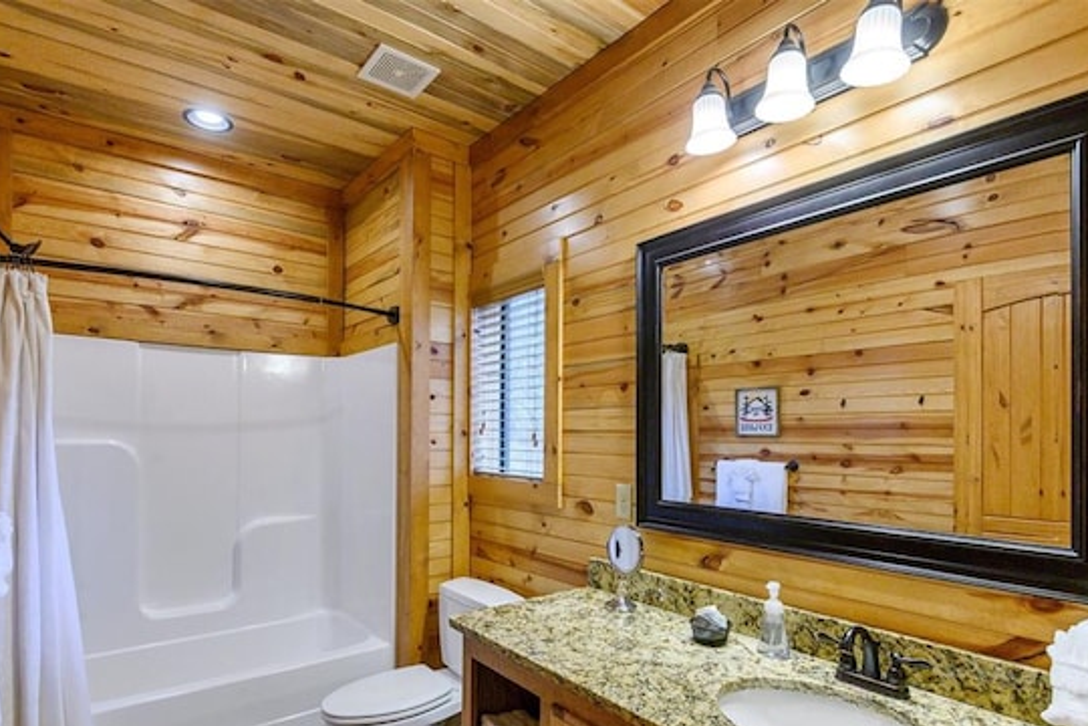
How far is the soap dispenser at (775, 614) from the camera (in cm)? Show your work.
Edges: (778, 581), (769, 657)
Actual size ≈ 18.5 cm
Apparent size = √((778 − 769)² + (657 − 581)²) = 77 px
Focal length ≈ 610 px
Distance from the camera = focal length × actual size ÷ apparent size = 610 × 18.5 ÷ 77 = 146.6 cm
